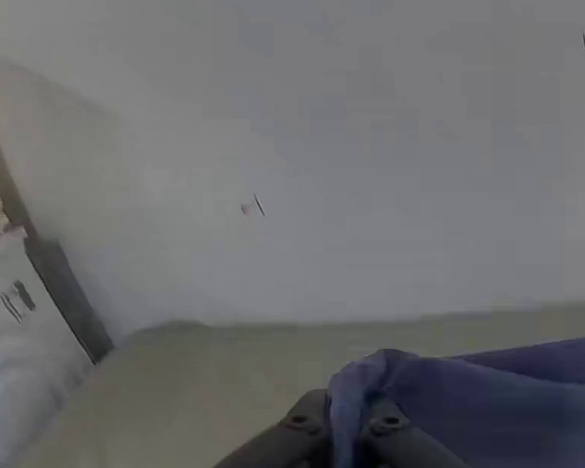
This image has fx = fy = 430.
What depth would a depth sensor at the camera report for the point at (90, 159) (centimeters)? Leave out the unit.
89.8

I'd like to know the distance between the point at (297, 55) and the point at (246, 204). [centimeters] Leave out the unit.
30.0

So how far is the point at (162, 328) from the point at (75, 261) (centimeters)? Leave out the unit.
32.8

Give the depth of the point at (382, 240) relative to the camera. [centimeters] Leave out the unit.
76.3

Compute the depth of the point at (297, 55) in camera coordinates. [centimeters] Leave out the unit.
65.2

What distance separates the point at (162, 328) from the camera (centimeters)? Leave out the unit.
100.4

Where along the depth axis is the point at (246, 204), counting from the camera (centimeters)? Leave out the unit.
81.9

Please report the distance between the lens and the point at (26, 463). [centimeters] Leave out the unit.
67.6

